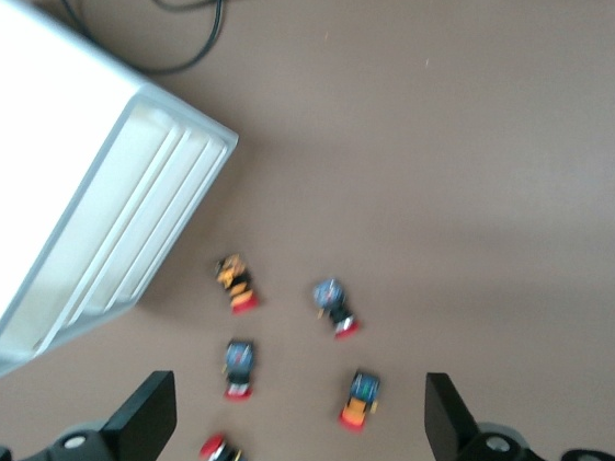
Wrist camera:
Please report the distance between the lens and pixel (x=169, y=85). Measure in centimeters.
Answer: 59.5 cm from the camera.
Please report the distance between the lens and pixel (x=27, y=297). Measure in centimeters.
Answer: 36.1 cm from the camera.
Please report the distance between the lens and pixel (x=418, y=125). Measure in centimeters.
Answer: 57.0 cm from the camera.
